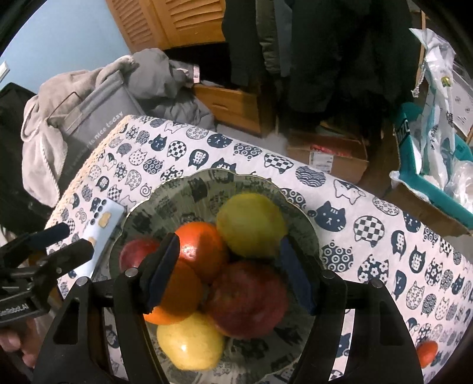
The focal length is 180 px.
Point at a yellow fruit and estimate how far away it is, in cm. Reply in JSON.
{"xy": [250, 221], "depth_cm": 14.7}
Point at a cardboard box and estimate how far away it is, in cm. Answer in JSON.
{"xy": [347, 165], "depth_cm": 46.5}
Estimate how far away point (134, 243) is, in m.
0.18
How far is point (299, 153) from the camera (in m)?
0.52
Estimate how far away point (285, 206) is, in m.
0.17
